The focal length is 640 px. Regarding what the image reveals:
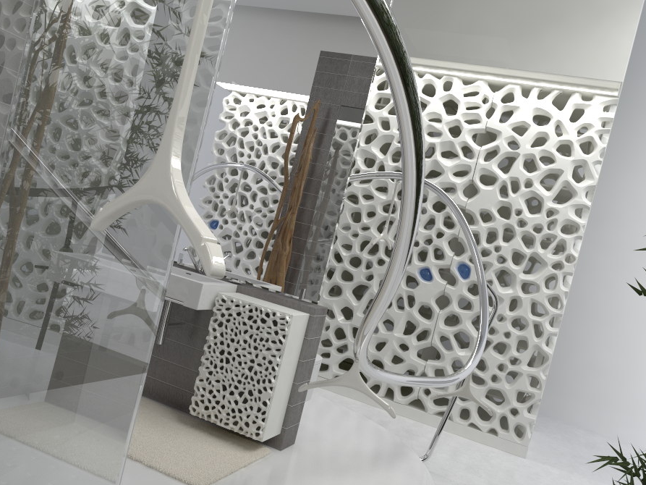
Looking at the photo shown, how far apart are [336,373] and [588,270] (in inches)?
133

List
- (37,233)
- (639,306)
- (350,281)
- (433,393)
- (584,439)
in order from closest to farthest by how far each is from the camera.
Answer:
(37,233) → (433,393) → (350,281) → (584,439) → (639,306)

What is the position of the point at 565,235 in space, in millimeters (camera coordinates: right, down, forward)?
(2048, -57, 5473)

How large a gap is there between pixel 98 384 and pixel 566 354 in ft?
21.5

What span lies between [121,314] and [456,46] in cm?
431

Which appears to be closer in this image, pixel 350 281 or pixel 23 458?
pixel 23 458

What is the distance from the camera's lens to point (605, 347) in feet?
24.0

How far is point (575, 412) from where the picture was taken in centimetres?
738

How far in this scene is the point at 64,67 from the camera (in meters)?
1.62

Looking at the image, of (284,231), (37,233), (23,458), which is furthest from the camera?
(284,231)

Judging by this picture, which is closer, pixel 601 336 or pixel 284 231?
pixel 284 231

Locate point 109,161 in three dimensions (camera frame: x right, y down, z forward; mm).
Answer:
(-618, -236, 1849)

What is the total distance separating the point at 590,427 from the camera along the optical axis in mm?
7316

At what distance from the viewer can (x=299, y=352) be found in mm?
3657

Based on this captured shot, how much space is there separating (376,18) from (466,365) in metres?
2.95

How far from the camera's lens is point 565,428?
23.2 feet

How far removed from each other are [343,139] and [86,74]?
225cm

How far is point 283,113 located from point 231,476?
2.13 m

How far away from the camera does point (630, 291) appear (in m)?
7.29

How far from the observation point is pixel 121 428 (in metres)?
2.20

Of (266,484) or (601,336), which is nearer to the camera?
(266,484)

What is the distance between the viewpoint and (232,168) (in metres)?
4.07

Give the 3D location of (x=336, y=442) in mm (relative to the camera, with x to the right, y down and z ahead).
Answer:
(83, 1277, 4077)
